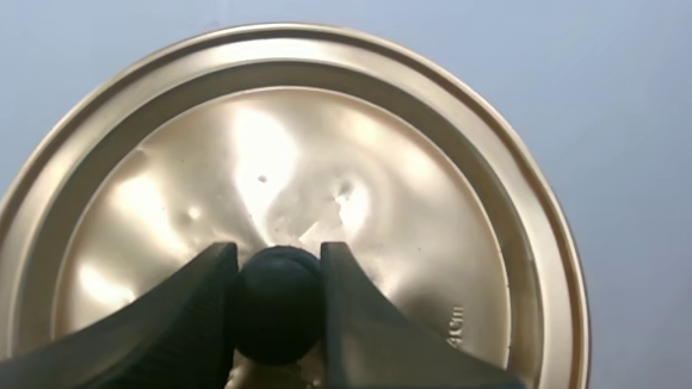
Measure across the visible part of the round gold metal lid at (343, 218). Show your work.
Real size ≈ 16.8 cm
Edges: (13, 184), (573, 242)
Apparent size = sqrt((573 - 13)^2 + (242 - 184)^2) = 563 px
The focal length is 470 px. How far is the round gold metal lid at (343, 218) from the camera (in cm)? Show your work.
Depth = focal length * real size / apparent size = 470 * 16.8 / 563 = 14.0 cm
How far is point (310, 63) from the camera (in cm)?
14.9
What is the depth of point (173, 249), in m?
0.143
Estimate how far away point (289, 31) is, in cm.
15.0
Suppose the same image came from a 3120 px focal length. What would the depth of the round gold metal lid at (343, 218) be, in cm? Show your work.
Depth = focal length * real size / apparent size = 3120 * 16.8 / 563 = 93.1 cm
